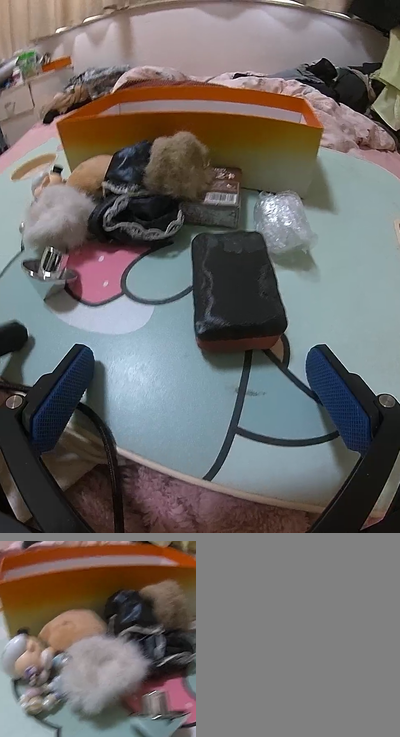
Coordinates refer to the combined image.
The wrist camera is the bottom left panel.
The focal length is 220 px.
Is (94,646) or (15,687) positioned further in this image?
(15,687)

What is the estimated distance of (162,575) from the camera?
0.717 feet

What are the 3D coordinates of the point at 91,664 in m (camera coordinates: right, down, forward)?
(-0.004, 0.015, 0.131)

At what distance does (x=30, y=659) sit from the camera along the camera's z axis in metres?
0.15

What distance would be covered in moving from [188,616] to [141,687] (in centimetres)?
8.0

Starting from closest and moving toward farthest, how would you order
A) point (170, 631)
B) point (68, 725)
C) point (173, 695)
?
point (68, 725) < point (173, 695) < point (170, 631)

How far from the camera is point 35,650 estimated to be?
15.4cm

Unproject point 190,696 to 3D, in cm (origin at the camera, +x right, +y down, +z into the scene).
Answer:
(6.8, 3.9, 15.1)

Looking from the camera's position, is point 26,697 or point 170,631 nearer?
point 26,697

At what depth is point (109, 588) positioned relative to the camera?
0.21 metres

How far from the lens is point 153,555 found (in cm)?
32.9

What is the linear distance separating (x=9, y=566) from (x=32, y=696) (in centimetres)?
20.6

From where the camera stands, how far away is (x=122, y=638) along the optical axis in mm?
169

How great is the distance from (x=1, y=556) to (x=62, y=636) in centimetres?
27.0

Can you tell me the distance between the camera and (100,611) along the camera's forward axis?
0.709ft

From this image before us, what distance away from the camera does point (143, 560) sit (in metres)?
0.33

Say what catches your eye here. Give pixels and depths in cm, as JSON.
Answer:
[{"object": "white fur puff", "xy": [104, 673], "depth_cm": 12.8}, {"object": "tan plush", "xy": [72, 626], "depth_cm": 17.3}, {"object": "shiny metal cone", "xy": [159, 710], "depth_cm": 11.6}, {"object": "orange open box", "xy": [101, 589], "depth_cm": 20.4}]

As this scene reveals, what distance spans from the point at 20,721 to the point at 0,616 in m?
0.17
